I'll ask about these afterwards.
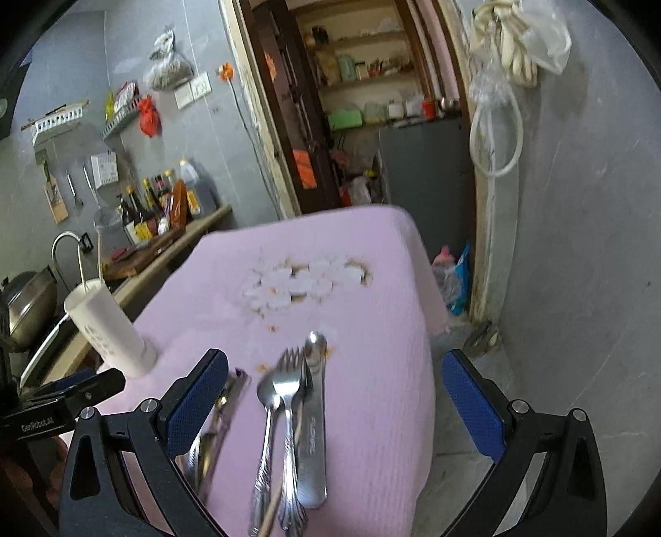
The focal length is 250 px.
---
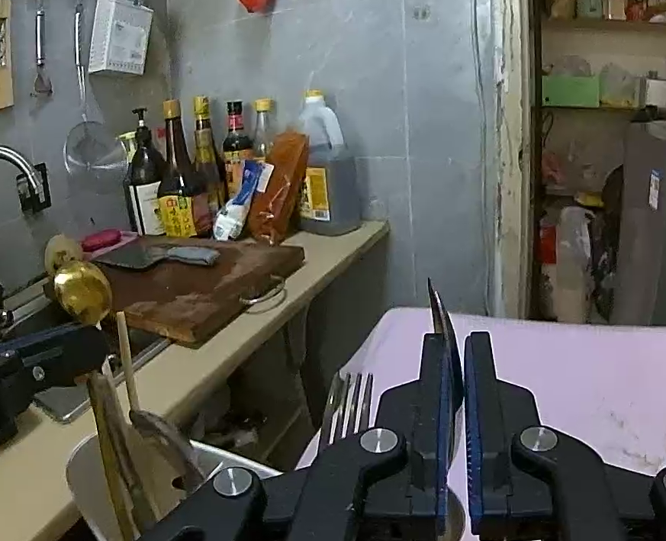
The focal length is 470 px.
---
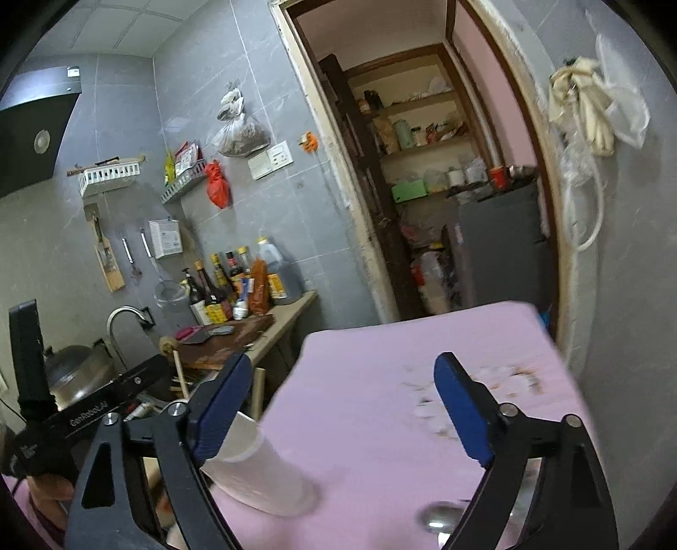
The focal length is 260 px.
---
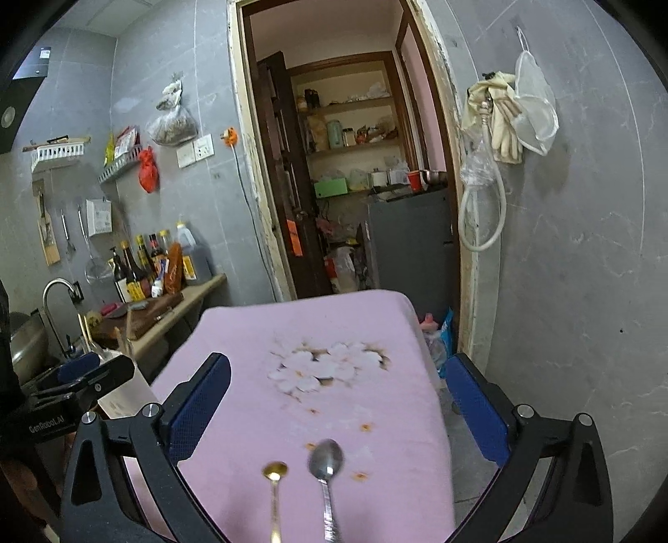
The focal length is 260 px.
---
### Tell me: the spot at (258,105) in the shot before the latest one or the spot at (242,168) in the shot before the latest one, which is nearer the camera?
the spot at (258,105) in the shot before the latest one

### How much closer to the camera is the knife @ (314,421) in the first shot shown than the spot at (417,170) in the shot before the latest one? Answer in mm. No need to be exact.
1714 mm

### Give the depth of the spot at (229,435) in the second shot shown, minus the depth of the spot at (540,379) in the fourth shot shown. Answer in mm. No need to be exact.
322 mm

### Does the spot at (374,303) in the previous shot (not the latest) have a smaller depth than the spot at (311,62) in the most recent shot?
yes

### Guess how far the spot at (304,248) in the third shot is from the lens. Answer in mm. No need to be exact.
around 917 mm

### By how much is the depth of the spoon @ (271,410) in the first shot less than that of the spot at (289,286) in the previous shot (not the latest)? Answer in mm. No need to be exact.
720 mm

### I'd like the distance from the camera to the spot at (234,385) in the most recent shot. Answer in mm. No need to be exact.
around 365 mm

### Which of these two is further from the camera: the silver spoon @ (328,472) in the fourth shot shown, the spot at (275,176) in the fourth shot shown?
the spot at (275,176) in the fourth shot shown

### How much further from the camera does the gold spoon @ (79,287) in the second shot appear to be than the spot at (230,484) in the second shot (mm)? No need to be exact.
around 108 mm

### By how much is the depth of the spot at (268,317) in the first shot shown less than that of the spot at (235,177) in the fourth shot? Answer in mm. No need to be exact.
516 mm

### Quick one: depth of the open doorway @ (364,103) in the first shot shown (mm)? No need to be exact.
around 1677 mm

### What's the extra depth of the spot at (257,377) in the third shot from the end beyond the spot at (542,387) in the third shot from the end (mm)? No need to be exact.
around 608 mm

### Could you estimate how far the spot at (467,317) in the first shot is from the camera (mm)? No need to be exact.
around 1112 mm

